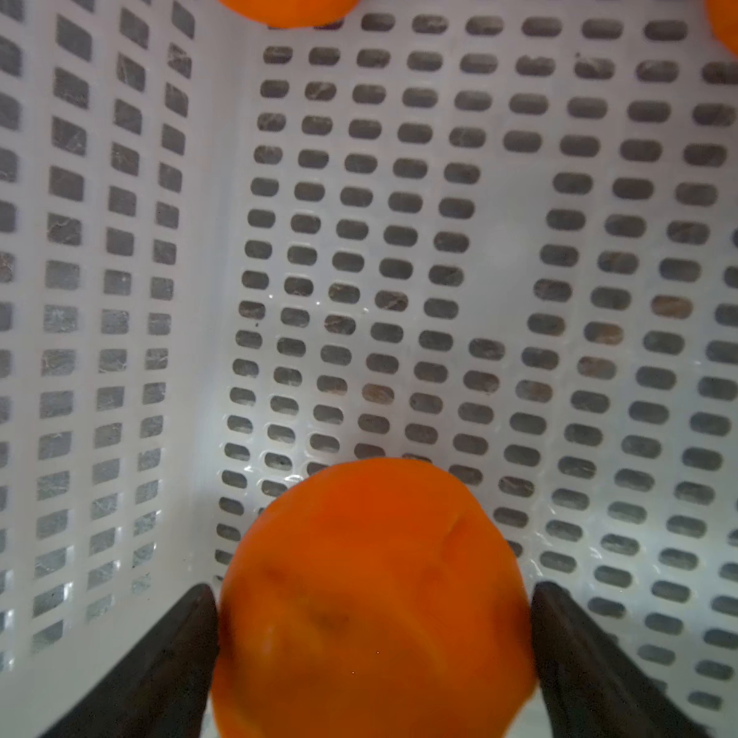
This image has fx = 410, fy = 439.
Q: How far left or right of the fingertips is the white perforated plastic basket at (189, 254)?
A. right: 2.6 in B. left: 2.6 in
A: B.
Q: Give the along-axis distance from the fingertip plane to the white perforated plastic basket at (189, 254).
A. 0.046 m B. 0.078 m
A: B.
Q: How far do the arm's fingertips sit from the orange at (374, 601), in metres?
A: 0.018 m.
